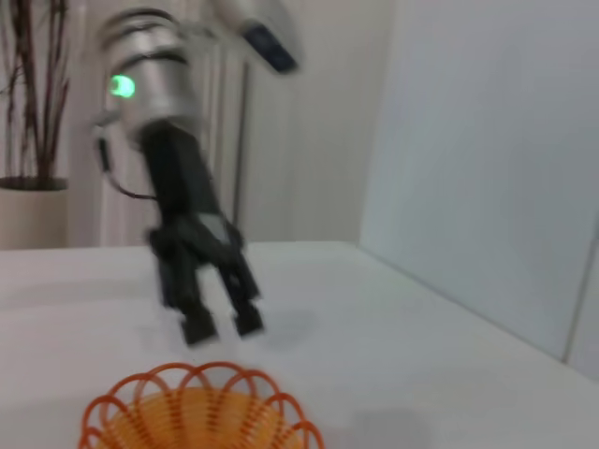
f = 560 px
The surface at (532, 152) is at a depth of sixty centimetres.
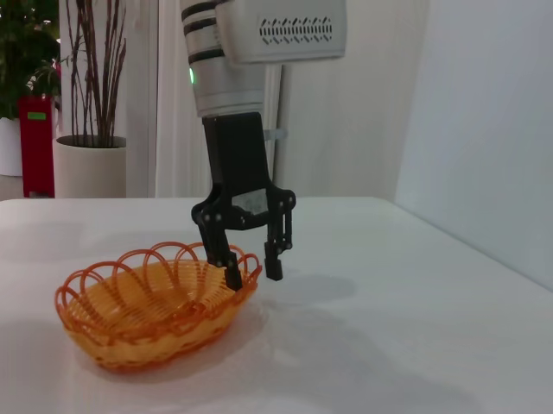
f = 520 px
The surface at (294, 145) is at a depth of one hundred sixty-nine centimetres.
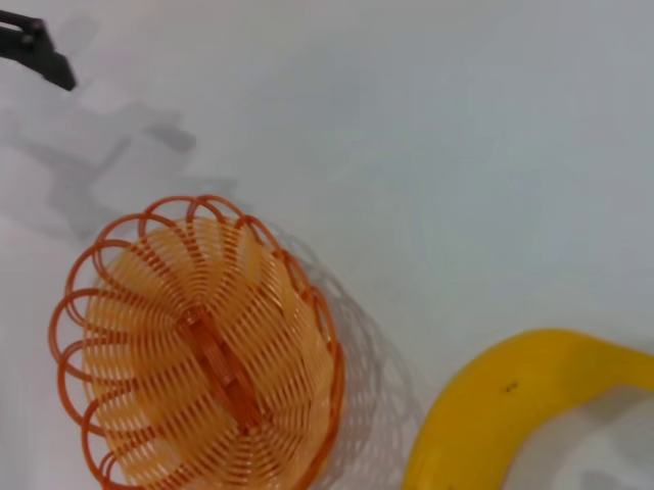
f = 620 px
The surface at (314, 283) is at a depth of thirty-three centimetres.
